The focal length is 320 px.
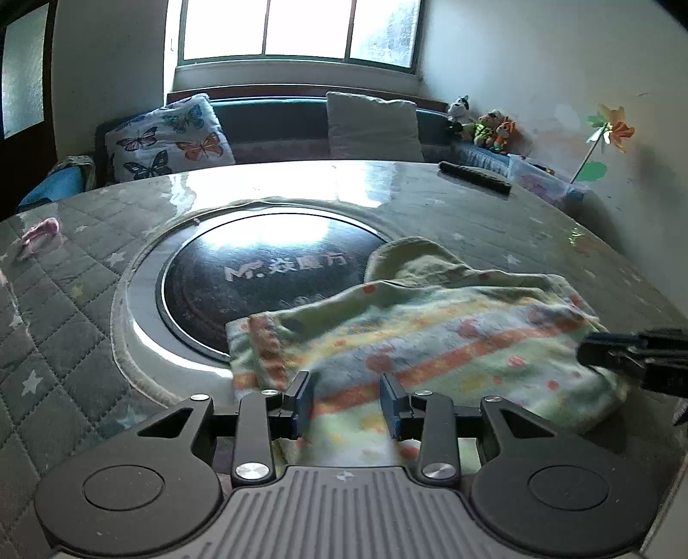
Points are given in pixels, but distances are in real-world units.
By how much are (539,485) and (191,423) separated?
0.285 feet

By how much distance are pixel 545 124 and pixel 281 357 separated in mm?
2099

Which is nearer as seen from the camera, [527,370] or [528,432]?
[528,432]

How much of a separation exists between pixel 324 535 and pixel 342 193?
1.480 feet

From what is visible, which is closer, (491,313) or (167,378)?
(167,378)

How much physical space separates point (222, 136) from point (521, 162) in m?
1.60

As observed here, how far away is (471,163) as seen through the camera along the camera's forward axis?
74.49 inches

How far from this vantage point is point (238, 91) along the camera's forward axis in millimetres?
1745

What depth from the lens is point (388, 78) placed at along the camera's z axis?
231.5cm

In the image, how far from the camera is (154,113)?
4.010ft

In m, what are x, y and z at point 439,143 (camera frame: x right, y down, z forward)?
(0.649, -1.107, 1.985)

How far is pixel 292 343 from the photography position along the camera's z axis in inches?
7.65

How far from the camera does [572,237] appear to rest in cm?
46.0

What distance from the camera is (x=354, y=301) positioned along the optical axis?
0.23 m

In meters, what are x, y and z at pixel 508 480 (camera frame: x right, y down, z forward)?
(0.033, 0.036, 0.051)

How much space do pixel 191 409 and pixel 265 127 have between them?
1890mm

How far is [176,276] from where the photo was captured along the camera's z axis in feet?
0.87

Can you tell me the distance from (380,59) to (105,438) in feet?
10.34

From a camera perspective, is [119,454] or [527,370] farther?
[527,370]

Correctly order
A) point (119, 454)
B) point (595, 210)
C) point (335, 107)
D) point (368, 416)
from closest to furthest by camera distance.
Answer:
point (119, 454)
point (368, 416)
point (595, 210)
point (335, 107)

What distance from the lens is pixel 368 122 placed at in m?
1.71

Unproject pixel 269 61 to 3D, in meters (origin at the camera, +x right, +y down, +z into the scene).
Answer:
(-0.602, -1.862, 1.904)

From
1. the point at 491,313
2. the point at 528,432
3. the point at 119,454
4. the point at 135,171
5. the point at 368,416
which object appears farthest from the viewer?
the point at 135,171
